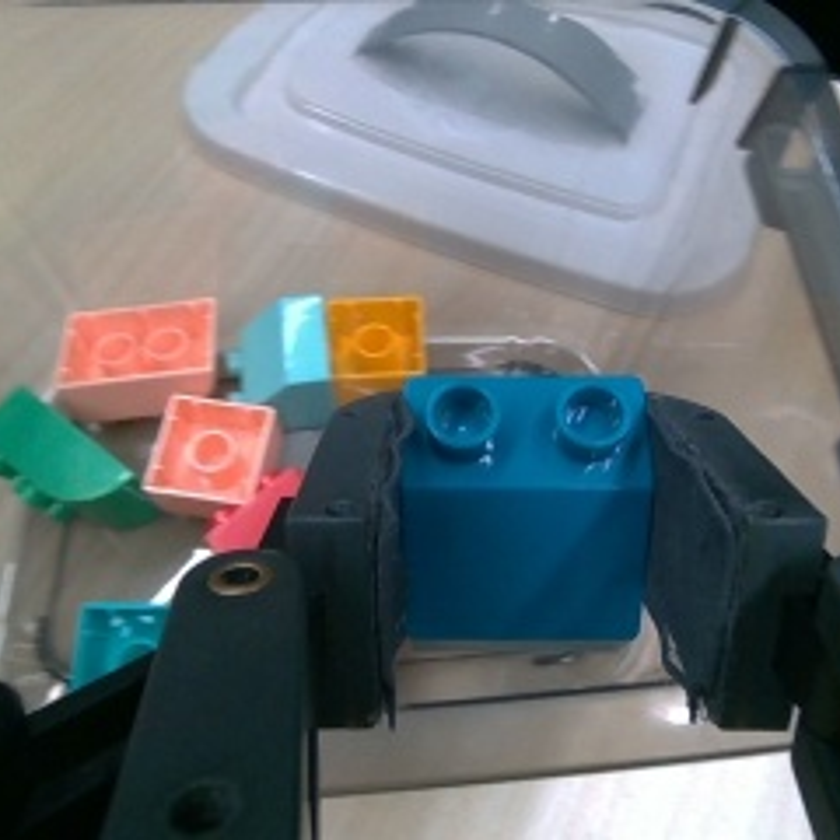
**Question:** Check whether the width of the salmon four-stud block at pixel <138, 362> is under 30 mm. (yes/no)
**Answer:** No

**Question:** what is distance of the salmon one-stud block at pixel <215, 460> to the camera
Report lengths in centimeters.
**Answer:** Approx. 22.6 cm

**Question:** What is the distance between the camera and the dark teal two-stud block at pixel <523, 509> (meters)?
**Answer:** Approx. 0.096 m

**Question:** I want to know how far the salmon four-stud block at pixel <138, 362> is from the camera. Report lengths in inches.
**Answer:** Approx. 9.5 in

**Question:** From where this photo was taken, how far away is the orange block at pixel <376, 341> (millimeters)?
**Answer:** Approx. 250 mm

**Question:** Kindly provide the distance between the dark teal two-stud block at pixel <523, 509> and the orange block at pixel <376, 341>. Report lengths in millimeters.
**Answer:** Approx. 162 mm

